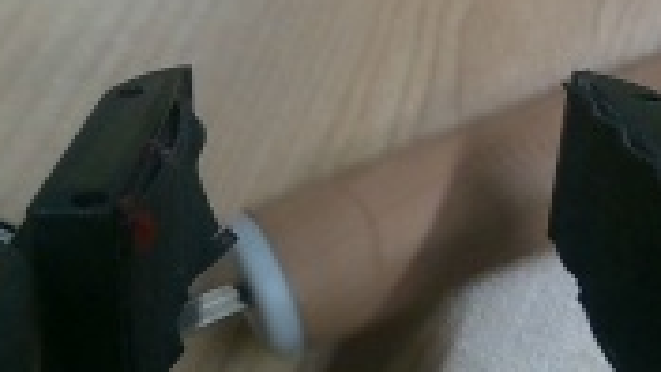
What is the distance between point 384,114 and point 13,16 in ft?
0.220

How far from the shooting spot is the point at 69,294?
0.073 meters

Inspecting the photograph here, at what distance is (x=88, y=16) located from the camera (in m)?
0.140

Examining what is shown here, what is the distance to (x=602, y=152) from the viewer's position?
0.296 feet

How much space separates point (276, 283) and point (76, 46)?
6.1 centimetres

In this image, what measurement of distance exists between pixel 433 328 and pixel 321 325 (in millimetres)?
28

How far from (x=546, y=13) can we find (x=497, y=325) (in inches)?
2.27

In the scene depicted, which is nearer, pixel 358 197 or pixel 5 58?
pixel 358 197

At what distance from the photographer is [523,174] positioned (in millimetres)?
113

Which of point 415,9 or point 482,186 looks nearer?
point 482,186

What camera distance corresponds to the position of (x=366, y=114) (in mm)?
140

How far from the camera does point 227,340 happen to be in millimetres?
128

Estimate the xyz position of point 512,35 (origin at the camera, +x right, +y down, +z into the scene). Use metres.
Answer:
(0.033, -0.027, 0.147)

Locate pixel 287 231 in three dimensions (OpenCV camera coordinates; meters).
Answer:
(-0.006, 0.006, 0.108)

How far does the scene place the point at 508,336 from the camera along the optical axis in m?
0.133

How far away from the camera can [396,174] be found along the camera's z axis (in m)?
0.116

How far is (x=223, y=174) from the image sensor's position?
135 millimetres

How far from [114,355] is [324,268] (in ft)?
0.124

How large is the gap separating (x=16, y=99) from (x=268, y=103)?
0.042 metres

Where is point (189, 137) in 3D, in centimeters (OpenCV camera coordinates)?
(-1.6, -0.6, 9.4)
